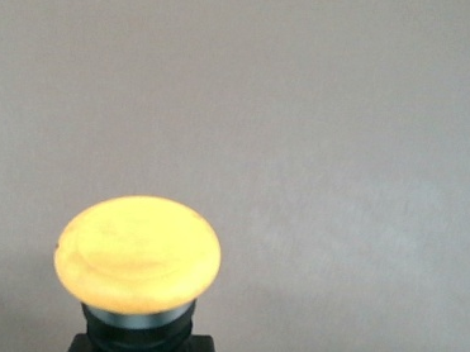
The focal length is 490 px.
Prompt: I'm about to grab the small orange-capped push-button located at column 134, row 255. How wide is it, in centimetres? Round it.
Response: approx. 4 centimetres

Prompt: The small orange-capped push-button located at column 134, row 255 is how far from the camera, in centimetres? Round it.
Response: approx. 11 centimetres

